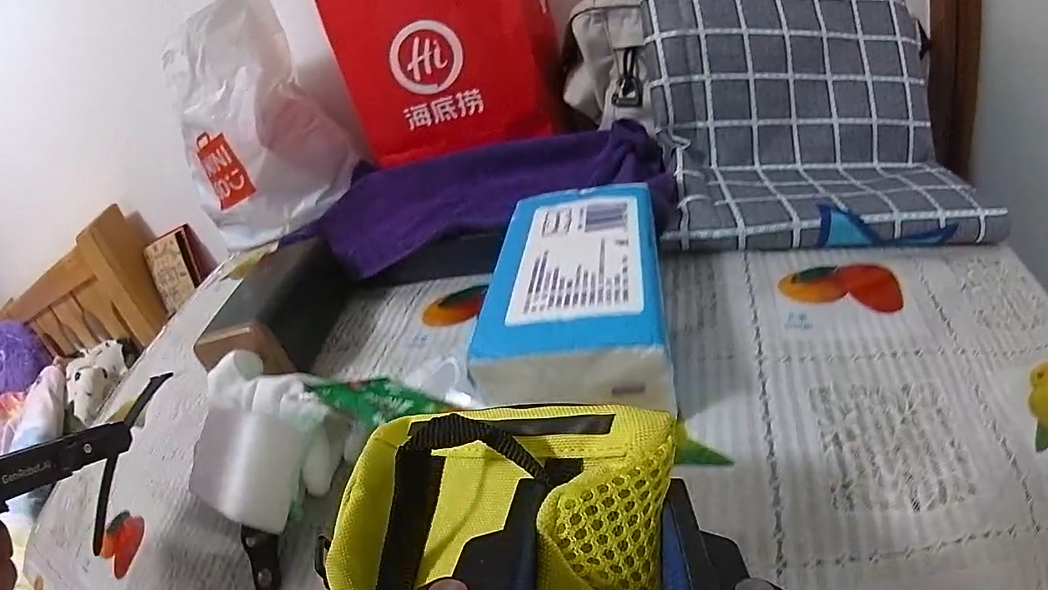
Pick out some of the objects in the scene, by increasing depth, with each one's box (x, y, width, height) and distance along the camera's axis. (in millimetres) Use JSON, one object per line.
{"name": "blue tissue pack", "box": [469, 184, 207, 229], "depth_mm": 231}
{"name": "green plastic package", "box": [308, 377, 146, 54], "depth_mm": 233}
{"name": "dark brown box", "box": [193, 238, 158, 136], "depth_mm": 313}
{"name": "purple cloth", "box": [287, 120, 390, 159], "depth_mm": 507}

